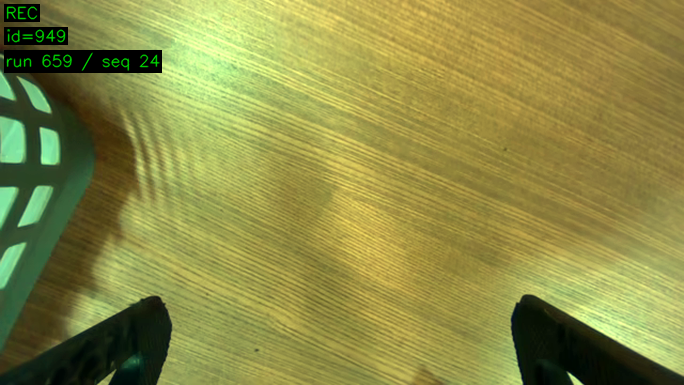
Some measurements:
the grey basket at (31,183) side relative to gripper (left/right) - left
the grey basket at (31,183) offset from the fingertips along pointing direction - 7.0 cm
